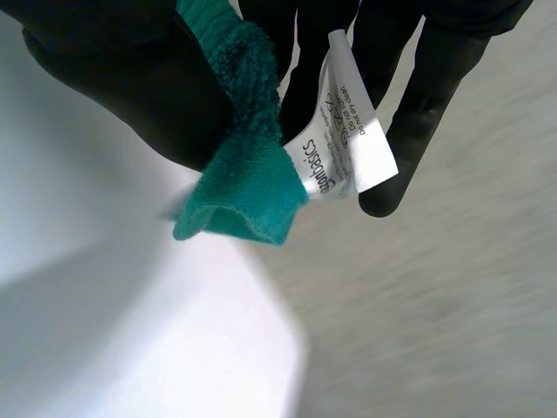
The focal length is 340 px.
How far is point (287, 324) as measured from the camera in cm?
64.1

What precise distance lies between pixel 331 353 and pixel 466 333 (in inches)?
10.00

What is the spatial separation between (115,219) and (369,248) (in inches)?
16.76

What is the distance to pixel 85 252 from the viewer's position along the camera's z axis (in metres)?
0.34

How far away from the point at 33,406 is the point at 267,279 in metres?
0.46

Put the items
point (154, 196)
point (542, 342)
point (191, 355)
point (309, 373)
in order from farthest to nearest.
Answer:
point (309, 373), point (542, 342), point (154, 196), point (191, 355)

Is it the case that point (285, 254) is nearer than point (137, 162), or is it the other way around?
point (137, 162)

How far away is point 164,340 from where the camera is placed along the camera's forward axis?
1.202 ft

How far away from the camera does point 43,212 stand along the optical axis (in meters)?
0.32

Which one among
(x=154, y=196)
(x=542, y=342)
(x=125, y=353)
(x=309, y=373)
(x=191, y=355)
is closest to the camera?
(x=125, y=353)

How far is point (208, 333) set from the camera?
1.417 ft

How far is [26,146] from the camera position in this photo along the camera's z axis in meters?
0.34

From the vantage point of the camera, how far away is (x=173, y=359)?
0.36 metres

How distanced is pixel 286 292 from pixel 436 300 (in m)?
0.28

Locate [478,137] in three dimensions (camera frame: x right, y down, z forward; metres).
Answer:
(0.323, -0.110, 0.541)

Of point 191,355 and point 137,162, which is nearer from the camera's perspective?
point 191,355

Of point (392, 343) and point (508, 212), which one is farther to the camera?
point (392, 343)

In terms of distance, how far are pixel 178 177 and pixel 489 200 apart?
515 mm

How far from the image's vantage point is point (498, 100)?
52.4cm

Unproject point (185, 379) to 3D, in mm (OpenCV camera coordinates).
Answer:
(-96, 185, 365)

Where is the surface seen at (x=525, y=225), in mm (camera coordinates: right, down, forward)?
(407, 32, 553)

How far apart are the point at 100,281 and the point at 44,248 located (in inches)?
2.34

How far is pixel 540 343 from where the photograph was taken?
58.6 centimetres
